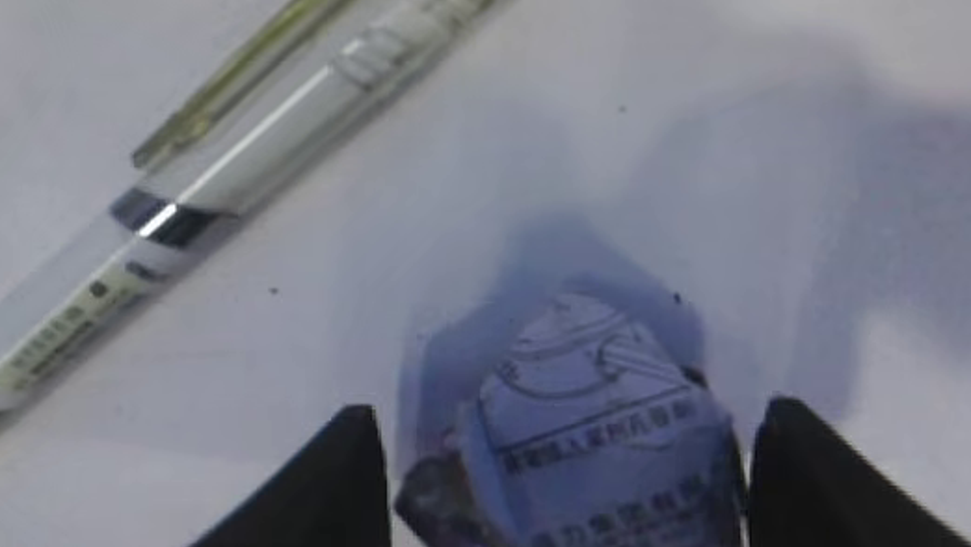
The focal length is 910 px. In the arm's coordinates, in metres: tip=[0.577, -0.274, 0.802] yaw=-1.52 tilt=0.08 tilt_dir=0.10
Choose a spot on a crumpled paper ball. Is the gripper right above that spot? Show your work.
Crumpled paper ball: pixel (599, 503)
Spot straight below the gripper: (564, 428)
Gap right in the image ≈ 0.004 m
Gap up in the image ≈ -0.002 m
Image right, in the arm's axes = (cos(yaw), sin(yaw)) = (cos(-1.52), sin(-1.52)) = (0.051, -0.999)
Image up, in the arm's axes = (-sin(yaw), cos(yaw)) = (0.999, 0.051)
Move = gap right * image right + gap up * image up = 0.004 * (0.051, -0.999) + (-0.002) * (0.999, 0.051) = (-0.002, -0.004) m
Target = tip + move = (0.577, -0.274) + (-0.002, -0.004) = (0.575, -0.278) m
Distance to move = sqrt((-0.002)^2 + (-0.004)^2) = 0.004 m
Lined up (within 0.02 m)? 0.004 < 0.02, so yes
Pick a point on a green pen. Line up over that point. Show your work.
Green pen: pixel (255, 151)
Spot straight below the gripper: (564, 428)
Gap right in the image ≈ -0.037 m
Gap up in the image ≈ 0.037 m
Image right, in the arm's axes = (cos(yaw), sin(yaw)) = (cos(-1.52), sin(-1.52)) = (0.051, -0.999)
Image up, in the arm's axes = (-sin(yaw), cos(yaw)) = (0.999, 0.051)
Move = gap right * image right + gap up * image up = -0.037 * (0.051, -0.999) + 0.037 * (0.999, 0.051) = (0.035, 0.039) m
Target = tip + move = (0.577, -0.274) + (0.035, 0.039) = (0.612, -0.235) m
Distance to move = sqrt(0.035^2 + 0.039^2) = 0.052 m
Lined up already (within 0.02 m)? 0.052 >= 0.02, so no
